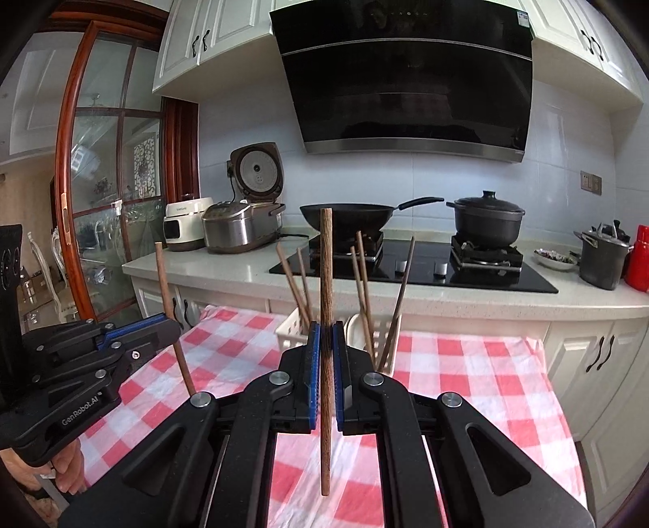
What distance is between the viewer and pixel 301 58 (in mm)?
654

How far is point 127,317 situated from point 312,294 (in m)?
1.14

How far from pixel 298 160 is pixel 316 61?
0.49m

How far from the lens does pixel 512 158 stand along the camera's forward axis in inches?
28.05

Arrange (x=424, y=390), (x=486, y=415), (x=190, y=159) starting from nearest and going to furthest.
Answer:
1. (x=486, y=415)
2. (x=424, y=390)
3. (x=190, y=159)

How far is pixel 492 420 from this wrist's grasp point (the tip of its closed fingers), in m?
0.35

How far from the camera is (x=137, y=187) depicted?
1.05m

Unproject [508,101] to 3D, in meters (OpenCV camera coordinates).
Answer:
(0.645, -0.589, 0.552)

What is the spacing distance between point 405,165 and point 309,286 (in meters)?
0.71

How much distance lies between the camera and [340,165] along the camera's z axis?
103.8cm

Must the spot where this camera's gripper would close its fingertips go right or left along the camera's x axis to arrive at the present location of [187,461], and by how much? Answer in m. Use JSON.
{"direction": "left", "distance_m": 0.036}

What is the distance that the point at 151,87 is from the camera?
0.89 metres

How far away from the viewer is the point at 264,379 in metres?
0.08

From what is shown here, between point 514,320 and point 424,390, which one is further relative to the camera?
point 514,320

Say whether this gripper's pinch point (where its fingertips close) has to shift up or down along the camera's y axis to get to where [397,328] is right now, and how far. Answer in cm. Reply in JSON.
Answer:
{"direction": "down", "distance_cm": 4.3}

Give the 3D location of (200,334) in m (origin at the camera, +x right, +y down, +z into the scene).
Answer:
(-0.309, 0.162, 0.552)

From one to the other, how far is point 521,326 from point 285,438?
54.6 centimetres

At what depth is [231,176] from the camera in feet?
3.95

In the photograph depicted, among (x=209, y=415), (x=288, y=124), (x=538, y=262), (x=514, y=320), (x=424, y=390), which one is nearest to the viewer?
(x=209, y=415)

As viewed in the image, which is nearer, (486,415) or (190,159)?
(486,415)

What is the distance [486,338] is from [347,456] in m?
0.41

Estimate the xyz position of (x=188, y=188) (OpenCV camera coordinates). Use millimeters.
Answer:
(-811, -473, 1267)

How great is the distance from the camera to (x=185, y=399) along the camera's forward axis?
0.34 meters

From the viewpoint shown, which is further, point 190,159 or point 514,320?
point 190,159

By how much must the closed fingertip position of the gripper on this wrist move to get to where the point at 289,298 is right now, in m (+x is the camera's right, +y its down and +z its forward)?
(-0.089, 0.035, 0.461)

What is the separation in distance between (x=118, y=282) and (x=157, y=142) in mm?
842

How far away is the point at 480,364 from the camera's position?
0.40 meters
